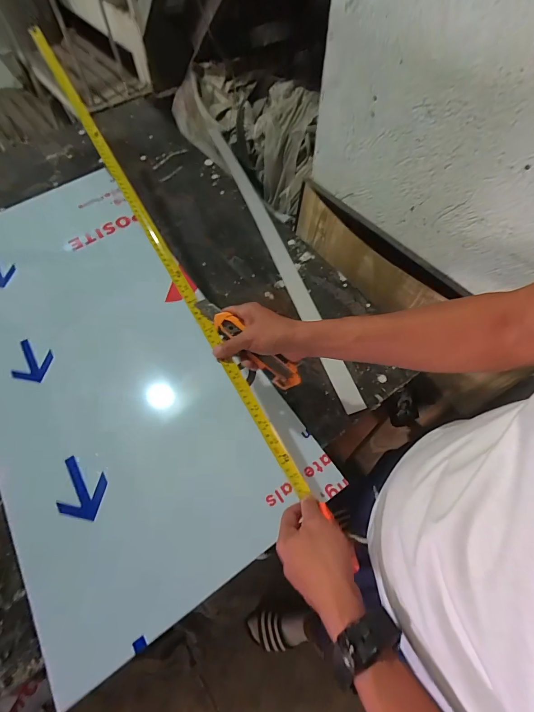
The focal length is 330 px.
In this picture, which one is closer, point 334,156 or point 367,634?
point 367,634

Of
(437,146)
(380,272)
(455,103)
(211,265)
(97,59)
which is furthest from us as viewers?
(97,59)

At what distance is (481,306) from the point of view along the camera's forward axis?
350mm

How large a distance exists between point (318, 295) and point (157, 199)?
1.639ft

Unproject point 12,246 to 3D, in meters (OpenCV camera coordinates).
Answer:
(-0.795, -0.341, 1.040)

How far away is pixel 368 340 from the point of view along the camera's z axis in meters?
0.390

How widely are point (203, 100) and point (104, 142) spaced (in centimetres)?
76.6

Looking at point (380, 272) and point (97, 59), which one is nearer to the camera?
point (380, 272)

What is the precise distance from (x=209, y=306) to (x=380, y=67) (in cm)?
45.2

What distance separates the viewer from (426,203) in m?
0.574

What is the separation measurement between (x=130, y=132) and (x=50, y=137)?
0.935 ft

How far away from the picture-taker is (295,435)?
0.535 meters

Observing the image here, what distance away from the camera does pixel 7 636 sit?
437mm

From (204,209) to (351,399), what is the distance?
1.896ft

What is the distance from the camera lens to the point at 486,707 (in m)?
0.206

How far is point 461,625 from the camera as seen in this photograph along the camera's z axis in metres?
0.218

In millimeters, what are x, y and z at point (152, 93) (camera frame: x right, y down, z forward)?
(-442, -1008, 1279)

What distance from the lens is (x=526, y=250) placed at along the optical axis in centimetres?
49.4

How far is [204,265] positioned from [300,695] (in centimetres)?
131.0

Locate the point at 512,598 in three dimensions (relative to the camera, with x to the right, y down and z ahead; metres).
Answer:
(0.147, 0.145, 0.199)

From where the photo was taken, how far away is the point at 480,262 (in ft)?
1.834

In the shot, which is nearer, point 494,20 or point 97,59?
point 494,20

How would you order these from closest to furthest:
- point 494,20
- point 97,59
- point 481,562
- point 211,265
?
point 481,562, point 494,20, point 211,265, point 97,59
